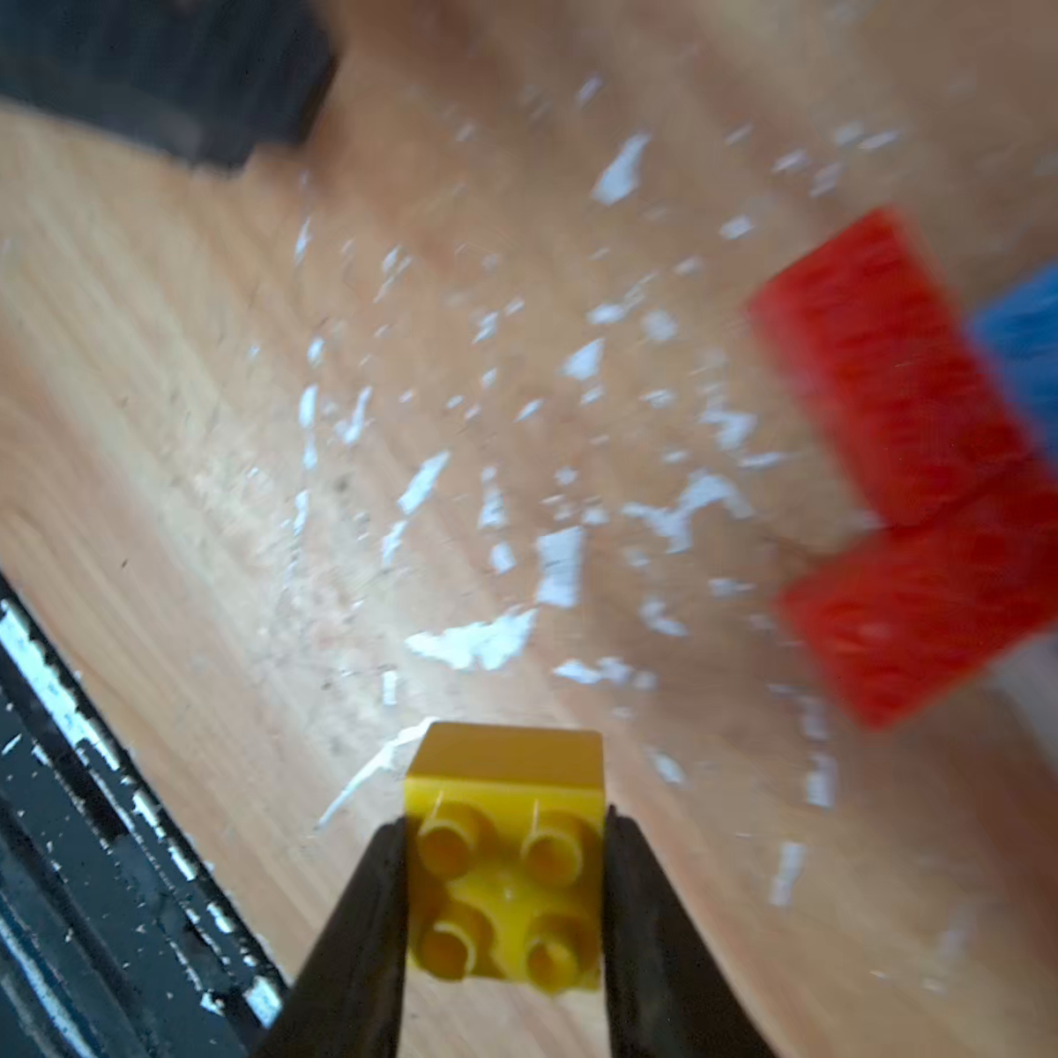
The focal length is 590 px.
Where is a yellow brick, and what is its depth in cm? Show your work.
Position in the image: (503, 795)
Edges: (410, 855), (601, 861)
Size in the image = √((601 − 410)² + (861 − 855)²) = 191 px
Real size ≈ 2.8 cm
Distance from the camera = focal length × real size / size in the image = 590 × 2.8 / 191 = 8.6 cm
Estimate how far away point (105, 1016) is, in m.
0.20
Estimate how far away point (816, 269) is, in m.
0.14
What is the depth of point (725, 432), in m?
0.18
